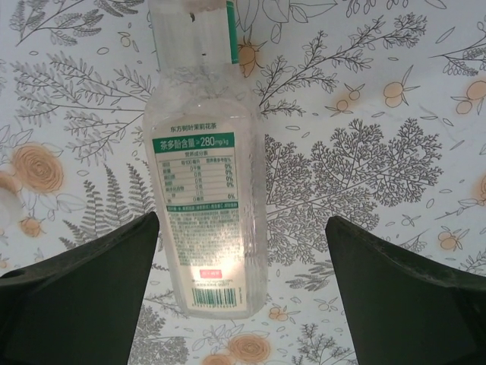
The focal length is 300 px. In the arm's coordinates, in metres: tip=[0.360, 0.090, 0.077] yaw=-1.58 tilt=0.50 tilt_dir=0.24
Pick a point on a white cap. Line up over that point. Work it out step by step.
White cap: pixel (11, 205)
Spot straight below the gripper: (242, 213)
Error right in the picture ~ -0.199 m
Error up in the picture ~ -0.035 m, ignoring height (the point only appears above the landing spot because of the viewpoint)
Picture right, in the arm's axes = (cos(yaw), sin(yaw)) = (cos(-1.58), sin(-1.58)) = (-0.009, -1.000)
Picture up, in the arm's axes = (-sin(yaw), cos(yaw)) = (1.000, -0.009)
Move = error right * picture right + error up * picture up = -0.199 * (-0.009, -1.000) + (-0.035) * (1.000, -0.009) = (-0.033, 0.199) m
Goal = tip + move = (0.360, 0.090) + (-0.033, 0.199) = (0.327, 0.289) m
Distance to move = sqrt((-0.033)**2 + 0.199**2) = 0.202 m
Lined up before the move (within 0.02 m)? 0.202 >= 0.02, so no
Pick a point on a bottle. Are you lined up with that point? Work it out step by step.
Bottle: pixel (203, 136)
Spot straight below the gripper: (242, 213)
Error right in the picture ~ -0.020 m
Error up in the picture ~ 0.039 m
Picture right, in the arm's axes = (cos(yaw), sin(yaw)) = (cos(-1.58), sin(-1.58)) = (-0.009, -1.000)
Picture up, in the arm's axes = (-sin(yaw), cos(yaw)) = (1.000, -0.009)
Move = error right * picture right + error up * picture up = -0.020 * (-0.009, -1.000) + 0.039 * (1.000, -0.009) = (0.039, 0.020) m
Goal = tip + move = (0.360, 0.090) + (0.039, 0.020) = (0.399, 0.110) m
Distance to move = sqrt(0.039**2 + 0.020**2) = 0.044 m
Lined up (within 0.02 m)? 0.044 >= 0.02, so no
